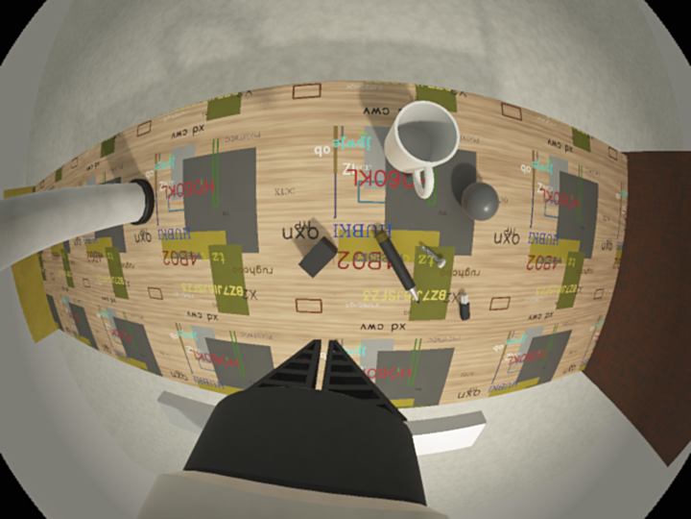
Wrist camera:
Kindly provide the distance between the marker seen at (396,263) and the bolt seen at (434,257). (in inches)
About 2.4 inches.

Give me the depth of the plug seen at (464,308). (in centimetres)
About 36.6 centimetres.

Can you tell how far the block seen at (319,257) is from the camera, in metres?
About 0.328 metres.

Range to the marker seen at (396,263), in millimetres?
About 348 millimetres.

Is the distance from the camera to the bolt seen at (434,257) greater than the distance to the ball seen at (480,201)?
Yes.

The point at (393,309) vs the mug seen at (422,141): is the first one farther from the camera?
Yes.

